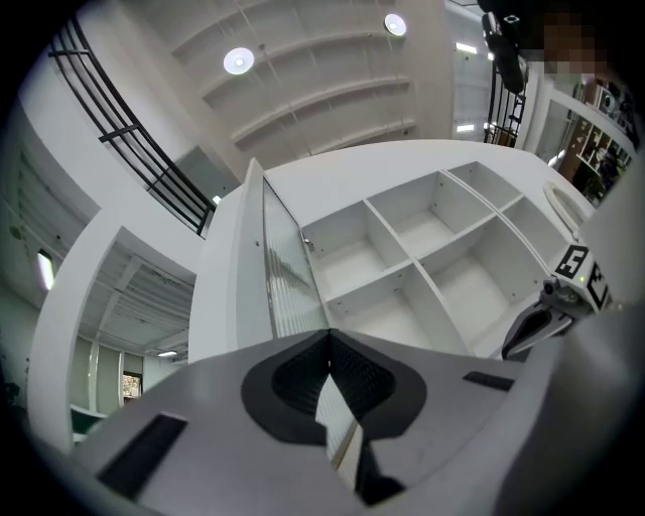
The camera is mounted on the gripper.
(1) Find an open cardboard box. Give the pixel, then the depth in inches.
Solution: Not in frame.
(2) Is the spot at pixel (407, 154) at a shallower depth than the door at (287, 272)?
Solution: No.
